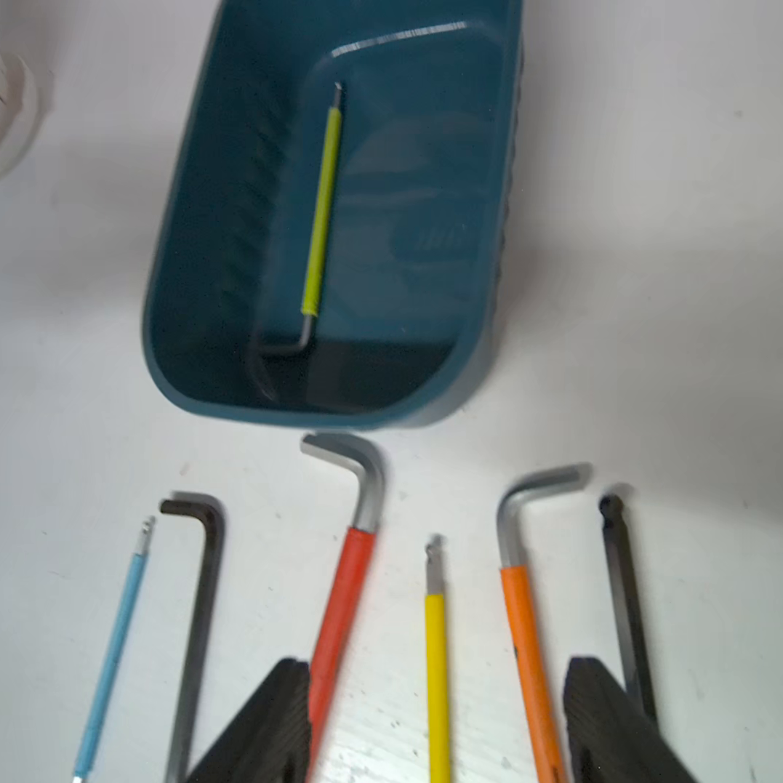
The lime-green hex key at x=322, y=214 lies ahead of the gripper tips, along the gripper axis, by 23.0 centimetres.
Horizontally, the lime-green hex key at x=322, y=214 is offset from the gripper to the left.
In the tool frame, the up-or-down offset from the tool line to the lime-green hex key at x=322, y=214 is 5.3 centimetres up.
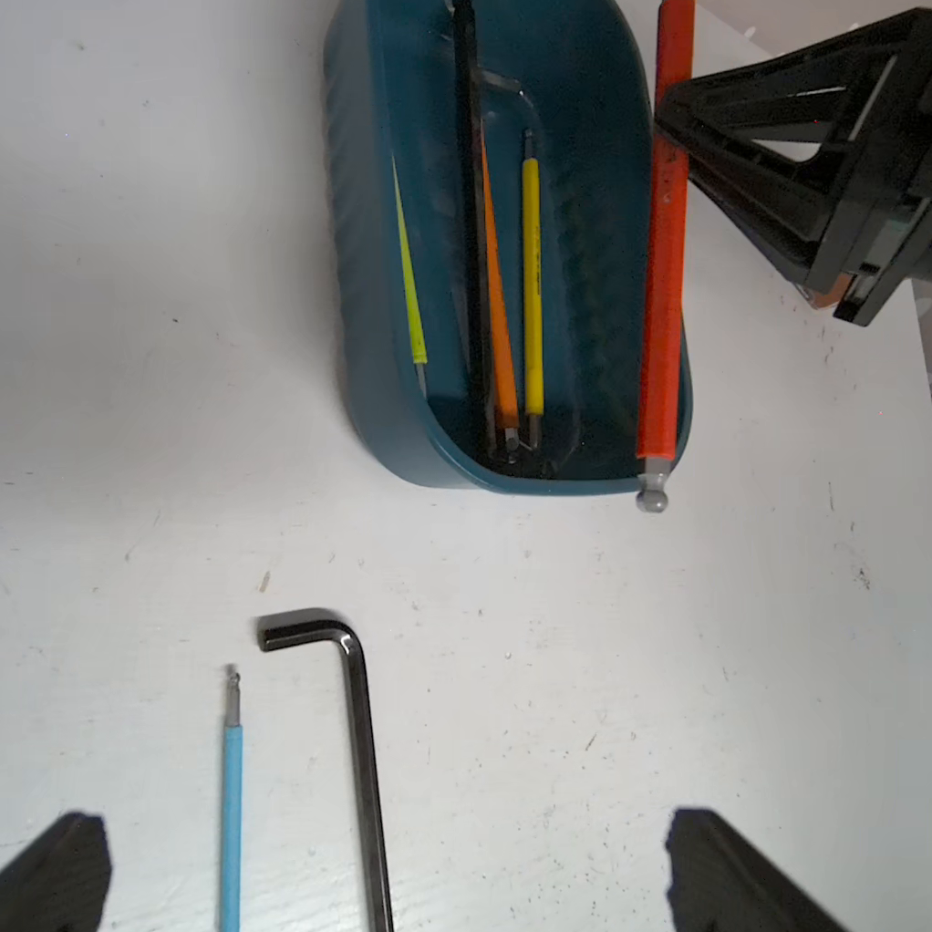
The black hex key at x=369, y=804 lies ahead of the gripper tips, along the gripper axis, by 10.2 centimetres.
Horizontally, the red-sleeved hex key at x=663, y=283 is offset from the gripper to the right.
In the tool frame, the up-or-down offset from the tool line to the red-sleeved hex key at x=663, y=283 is 4.8 centimetres up.
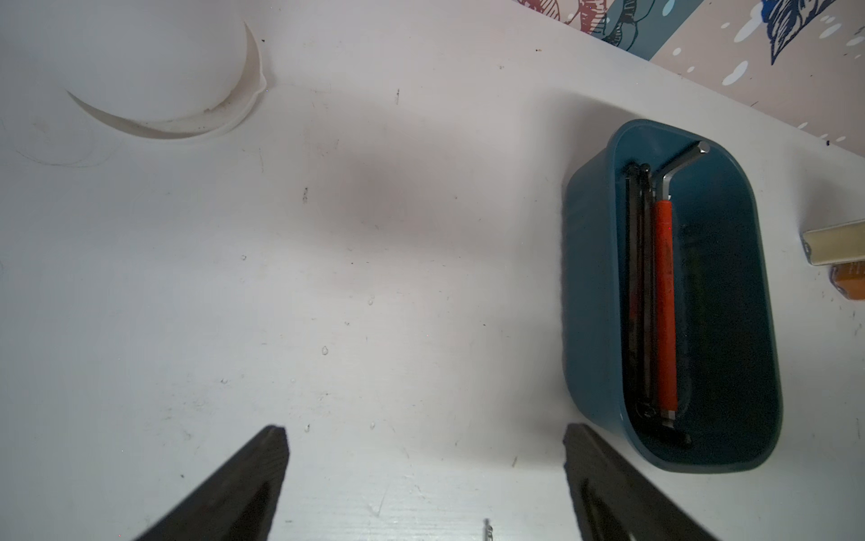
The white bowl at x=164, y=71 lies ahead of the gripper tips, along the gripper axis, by 12.3 centimetres.
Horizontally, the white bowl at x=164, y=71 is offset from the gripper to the left.
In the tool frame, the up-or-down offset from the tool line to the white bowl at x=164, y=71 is 10.1 centimetres up.
